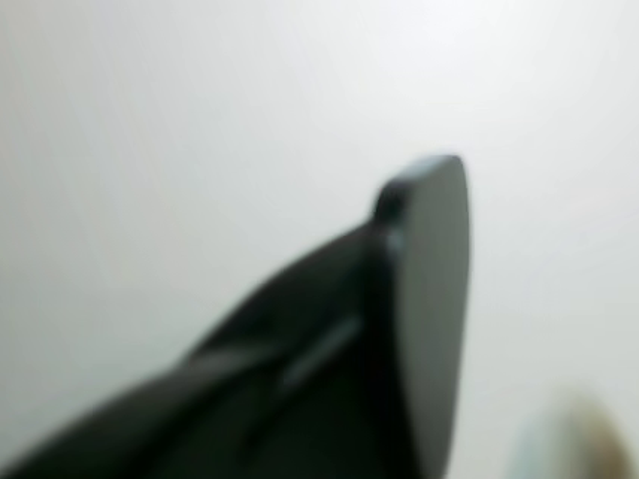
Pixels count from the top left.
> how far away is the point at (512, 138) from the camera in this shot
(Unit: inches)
6.2in
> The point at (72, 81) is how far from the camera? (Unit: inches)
6.6in
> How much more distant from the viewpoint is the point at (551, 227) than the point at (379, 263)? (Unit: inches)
2.4in
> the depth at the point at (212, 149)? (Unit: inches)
6.4in
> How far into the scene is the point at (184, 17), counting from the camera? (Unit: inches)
6.6in
